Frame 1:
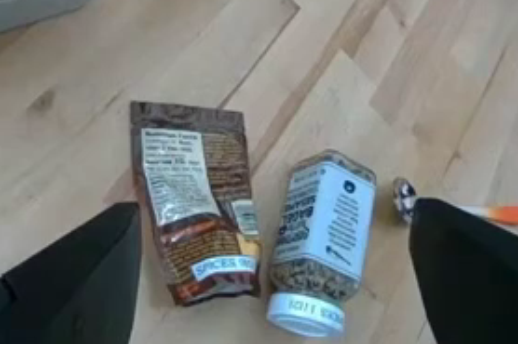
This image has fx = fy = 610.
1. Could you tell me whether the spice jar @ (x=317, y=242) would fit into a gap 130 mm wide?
Yes.
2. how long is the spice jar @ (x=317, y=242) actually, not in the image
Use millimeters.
112 mm.
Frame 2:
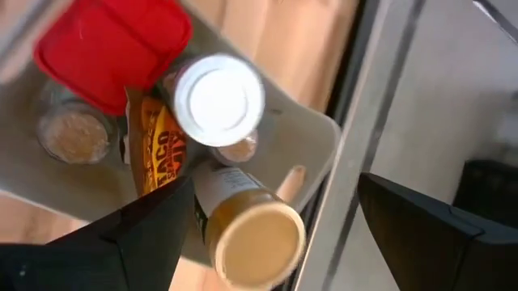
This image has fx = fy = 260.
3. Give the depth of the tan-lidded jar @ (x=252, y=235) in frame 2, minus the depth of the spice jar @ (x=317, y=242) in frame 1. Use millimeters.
-203 mm.
